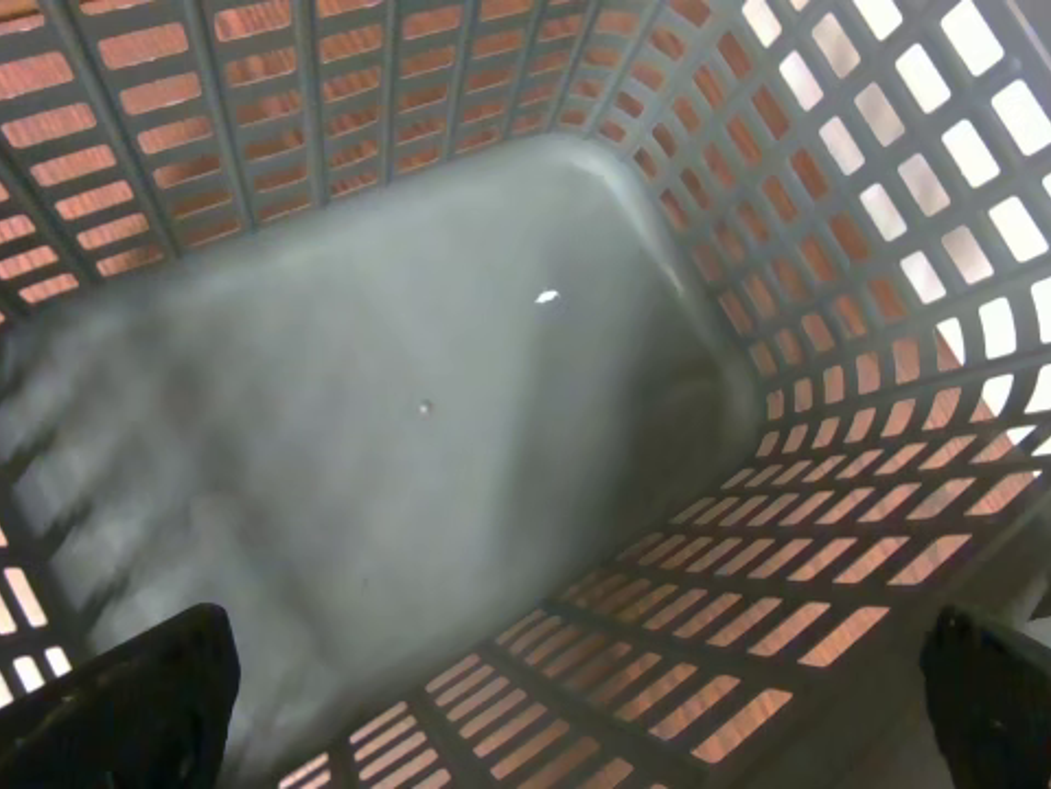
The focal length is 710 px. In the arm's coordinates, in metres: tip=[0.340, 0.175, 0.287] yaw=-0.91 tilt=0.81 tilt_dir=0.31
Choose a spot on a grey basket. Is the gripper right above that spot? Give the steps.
Grey basket: pixel (419, 395)
Where the gripper would land: (380, 618)
Gap right in the picture ≈ 0.009 m
Gap up in the picture ≈ 0.107 m
Picture right, in the arm's axes = (cos(yaw), sin(yaw)) = (cos(-0.91), sin(-0.91)) = (0.614, -0.790)
Picture up, in the arm's axes = (-sin(yaw), cos(yaw)) = (0.790, 0.614)
Move = gap right · picture right + gap up · picture up = 0.009 · (0.614, -0.790) + 0.107 · (0.790, 0.614) = (0.090, 0.059) m
New position = tip + move = (0.340, 0.175) + (0.090, 0.059) = (0.430, 0.234) m
Distance to move = √(0.090² + 0.059²) = 0.108 m
Lined up (within 0.02 m)? 0.108 ≥ 0.02, so no
